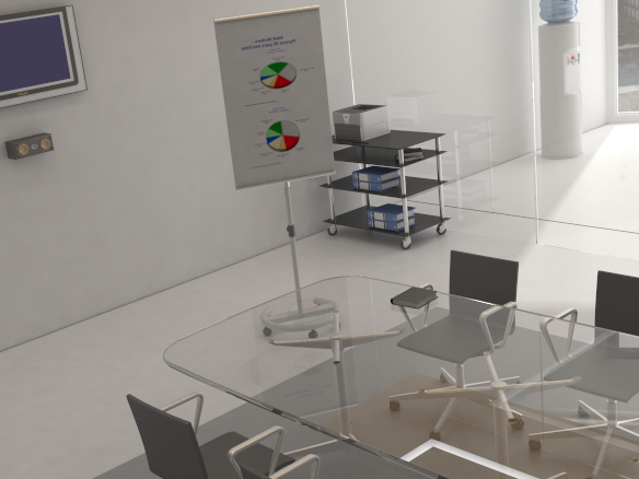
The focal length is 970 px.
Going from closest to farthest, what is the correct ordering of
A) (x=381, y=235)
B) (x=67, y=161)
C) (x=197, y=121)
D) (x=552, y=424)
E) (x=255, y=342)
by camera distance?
(x=552, y=424) < (x=255, y=342) < (x=67, y=161) < (x=197, y=121) < (x=381, y=235)

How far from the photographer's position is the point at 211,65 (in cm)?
764

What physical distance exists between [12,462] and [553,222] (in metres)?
4.46

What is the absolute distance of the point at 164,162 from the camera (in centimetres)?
745

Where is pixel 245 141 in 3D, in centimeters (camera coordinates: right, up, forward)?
(-46, 61, 608)

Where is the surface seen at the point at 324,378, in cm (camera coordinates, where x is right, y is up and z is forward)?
(2, -58, 405)

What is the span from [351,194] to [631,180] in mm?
2708

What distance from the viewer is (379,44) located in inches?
330

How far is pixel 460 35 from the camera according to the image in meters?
7.76

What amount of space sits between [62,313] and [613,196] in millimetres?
4096

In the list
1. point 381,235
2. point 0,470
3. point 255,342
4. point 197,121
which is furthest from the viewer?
point 381,235

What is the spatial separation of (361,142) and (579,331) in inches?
160

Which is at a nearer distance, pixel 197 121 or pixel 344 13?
pixel 197 121

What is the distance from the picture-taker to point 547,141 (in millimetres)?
7454

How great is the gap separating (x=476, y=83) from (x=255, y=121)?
7.92 ft

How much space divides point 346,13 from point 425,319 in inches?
183

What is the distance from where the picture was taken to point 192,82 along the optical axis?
7.53 metres

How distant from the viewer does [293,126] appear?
242 inches

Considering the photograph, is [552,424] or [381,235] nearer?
[552,424]

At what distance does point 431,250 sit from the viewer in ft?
25.9

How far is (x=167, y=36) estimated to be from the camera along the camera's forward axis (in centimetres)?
731

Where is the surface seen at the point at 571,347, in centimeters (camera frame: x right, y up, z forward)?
(105, -45, 412)

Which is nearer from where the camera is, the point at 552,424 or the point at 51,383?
the point at 552,424
